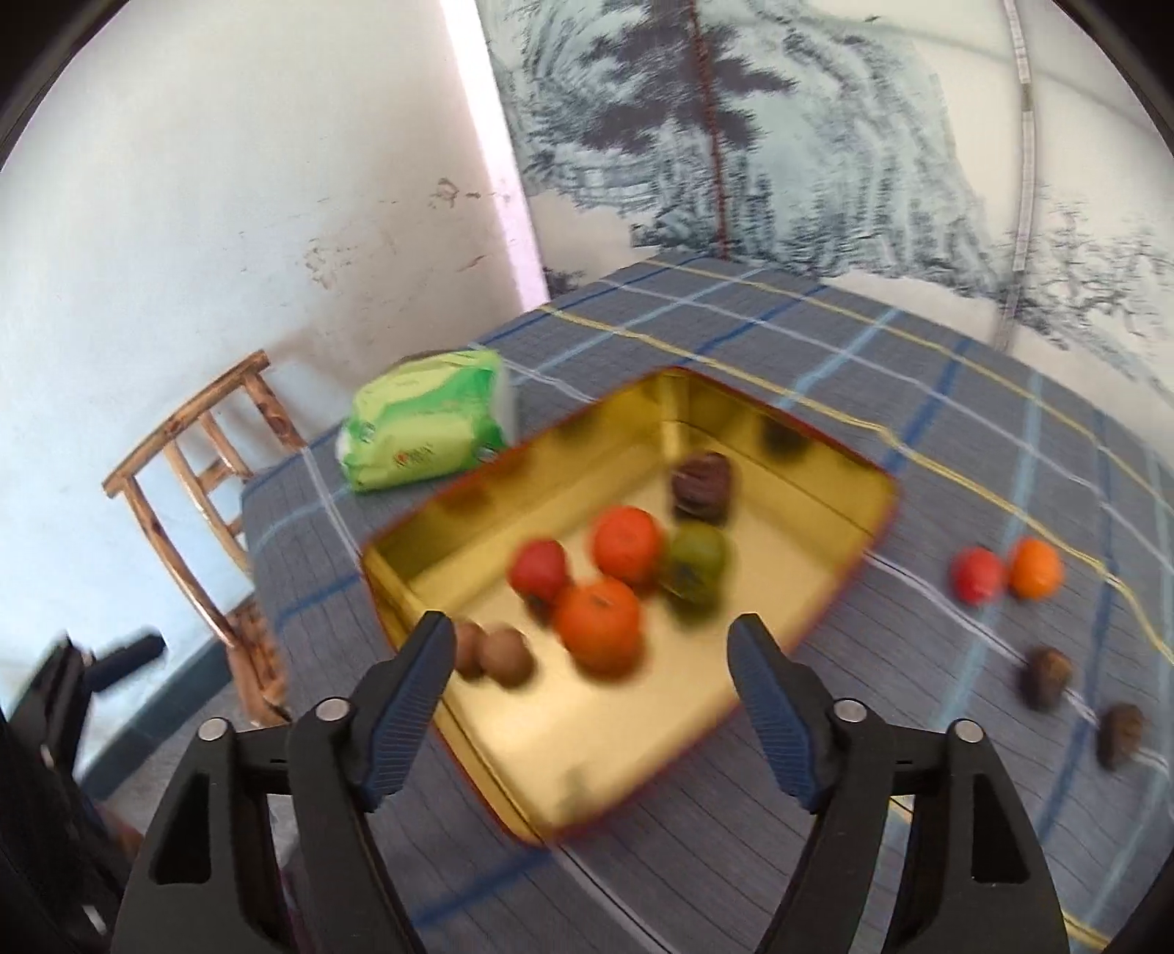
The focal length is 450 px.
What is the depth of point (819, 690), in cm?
7.4
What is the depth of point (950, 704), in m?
0.150
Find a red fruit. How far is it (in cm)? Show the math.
Location: (540, 574)
Endpoints: (523, 599), (559, 543)
Span in the image = √((559 − 523)² + (599 − 543)²) = 67 px
Real span ≈ 3.4 cm
Distance from the camera = focal length × real span ÷ span in the image = 450 × 3.4 ÷ 67 = 22.8 cm
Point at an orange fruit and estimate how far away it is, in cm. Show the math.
Location: (625, 541)
Endpoints: (593, 534), (660, 556)
Span in the image = √((660 − 593)² + (556 − 534)²) = 71 px
Real span ≈ 3.5 cm
Distance from the camera = focal length × real span ÷ span in the image = 450 × 3.5 ÷ 71 = 22.2 cm
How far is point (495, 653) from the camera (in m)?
0.198
